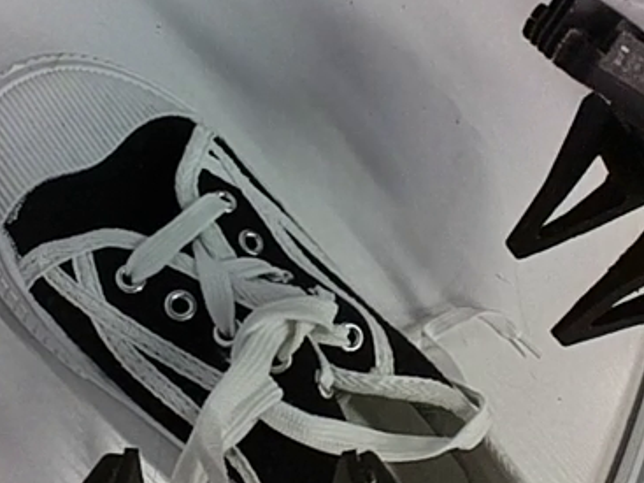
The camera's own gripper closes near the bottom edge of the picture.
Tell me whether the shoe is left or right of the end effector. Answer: left
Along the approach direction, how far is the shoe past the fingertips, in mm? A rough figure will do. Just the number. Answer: 73
